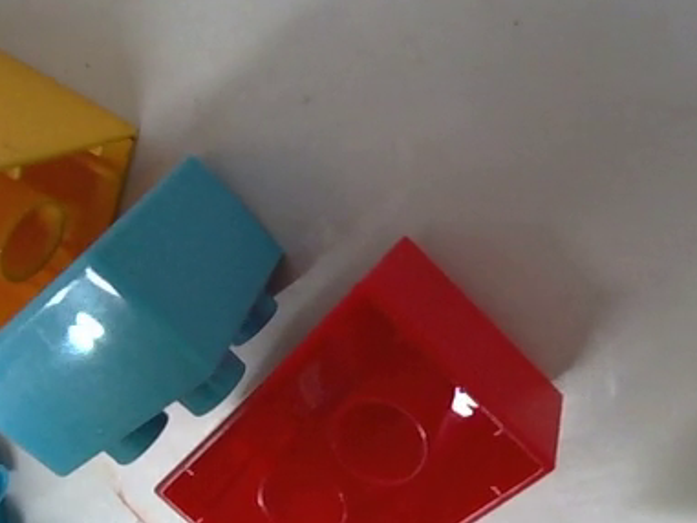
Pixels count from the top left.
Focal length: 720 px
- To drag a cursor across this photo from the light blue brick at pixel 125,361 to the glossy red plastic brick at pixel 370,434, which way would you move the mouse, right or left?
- right
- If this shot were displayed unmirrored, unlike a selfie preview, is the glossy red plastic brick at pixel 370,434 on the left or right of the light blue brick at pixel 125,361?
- right
